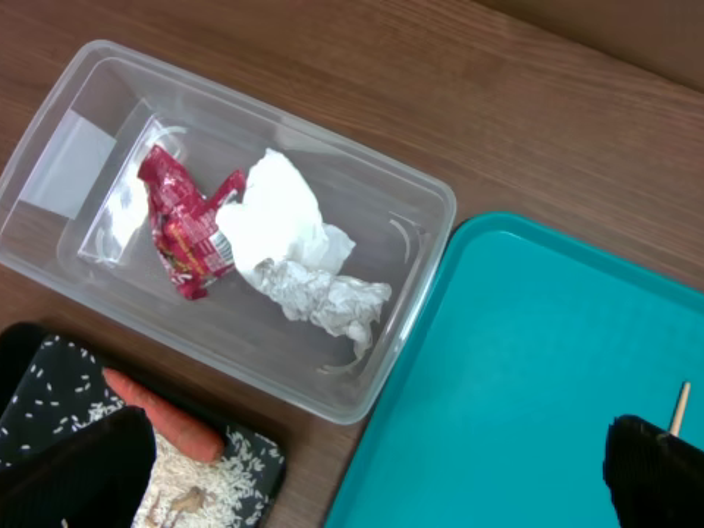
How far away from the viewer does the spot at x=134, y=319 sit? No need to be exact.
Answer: ~40 centimetres
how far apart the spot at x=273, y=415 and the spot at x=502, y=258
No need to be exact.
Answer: ~25 centimetres
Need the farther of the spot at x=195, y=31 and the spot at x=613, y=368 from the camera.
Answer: the spot at x=195, y=31
